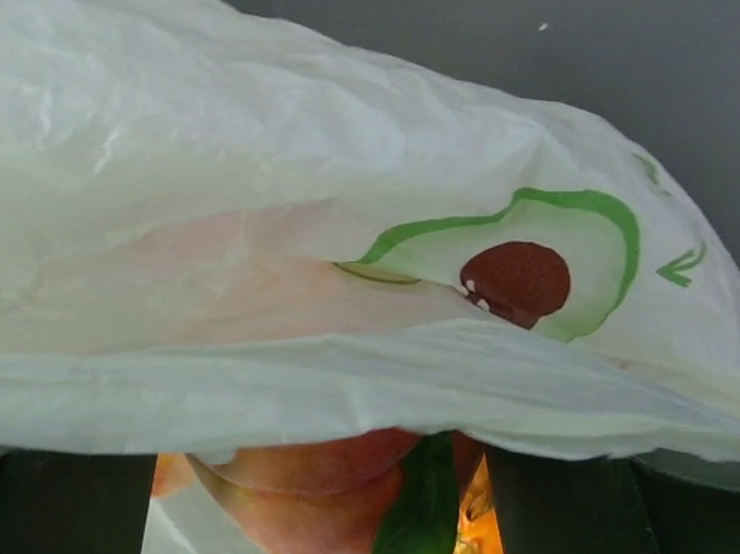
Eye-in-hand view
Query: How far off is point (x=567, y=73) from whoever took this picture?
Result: 0.216m
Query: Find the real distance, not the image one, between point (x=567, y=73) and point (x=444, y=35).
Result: 0.048m
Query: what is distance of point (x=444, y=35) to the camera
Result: 0.222m
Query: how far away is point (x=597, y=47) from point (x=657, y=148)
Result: 0.043m
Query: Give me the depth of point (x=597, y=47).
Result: 0.211m
